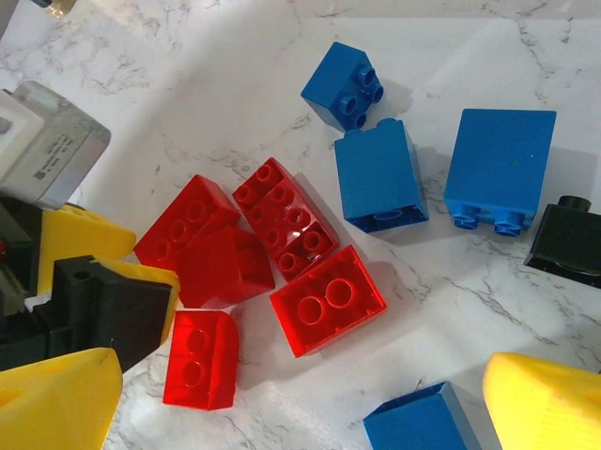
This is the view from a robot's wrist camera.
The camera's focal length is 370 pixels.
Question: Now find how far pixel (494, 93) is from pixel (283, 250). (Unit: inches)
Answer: 4.9 in

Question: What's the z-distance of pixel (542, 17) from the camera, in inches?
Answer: 6.7 in

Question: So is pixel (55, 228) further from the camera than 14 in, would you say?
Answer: No

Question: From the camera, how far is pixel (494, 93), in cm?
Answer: 17.2 cm

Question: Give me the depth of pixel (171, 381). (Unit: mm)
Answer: 191 mm

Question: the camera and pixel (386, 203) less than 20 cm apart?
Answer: Yes

